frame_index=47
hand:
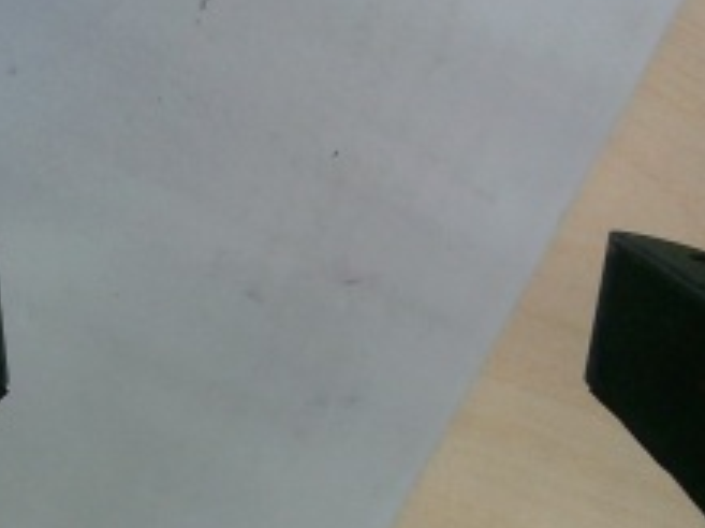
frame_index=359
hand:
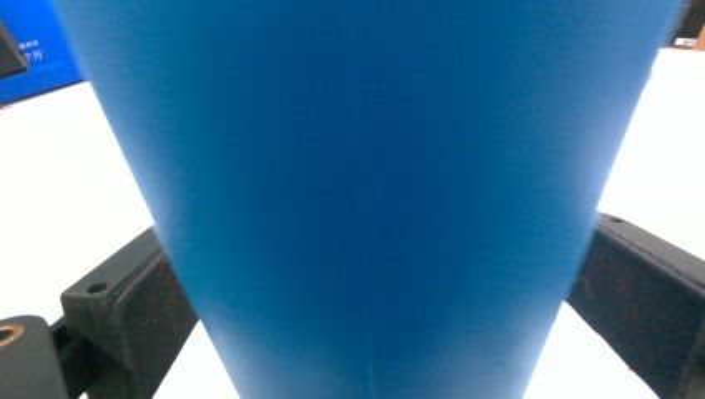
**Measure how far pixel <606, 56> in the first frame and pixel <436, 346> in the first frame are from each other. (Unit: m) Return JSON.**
{"value_m": 0.093}

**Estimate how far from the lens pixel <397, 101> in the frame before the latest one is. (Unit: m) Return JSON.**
{"value_m": 0.197}

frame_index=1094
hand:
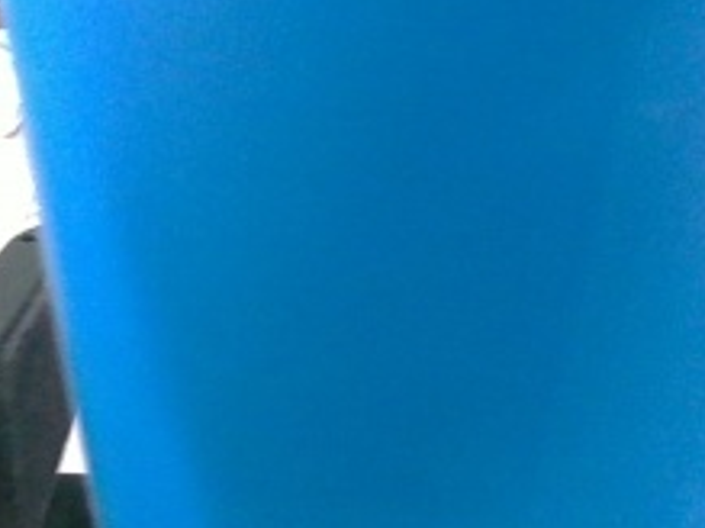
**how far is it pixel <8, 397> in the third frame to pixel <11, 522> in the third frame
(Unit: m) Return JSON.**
{"value_m": 0.017}

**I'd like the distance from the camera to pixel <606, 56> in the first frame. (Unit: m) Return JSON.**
{"value_m": 0.203}

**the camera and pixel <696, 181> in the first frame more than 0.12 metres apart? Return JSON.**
{"value": true}

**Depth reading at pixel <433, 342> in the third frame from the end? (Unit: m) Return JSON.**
{"value_m": 0.208}

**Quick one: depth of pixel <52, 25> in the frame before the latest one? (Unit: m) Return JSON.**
{"value_m": 0.320}

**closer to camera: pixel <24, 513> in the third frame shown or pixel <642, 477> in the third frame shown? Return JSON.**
{"value": "pixel <642, 477> in the third frame shown"}

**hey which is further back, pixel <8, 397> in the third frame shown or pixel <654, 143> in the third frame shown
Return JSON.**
{"value": "pixel <8, 397> in the third frame shown"}

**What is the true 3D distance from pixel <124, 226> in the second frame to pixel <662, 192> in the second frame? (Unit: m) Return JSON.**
{"value_m": 0.243}

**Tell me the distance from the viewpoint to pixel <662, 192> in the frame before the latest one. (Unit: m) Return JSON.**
{"value_m": 0.159}

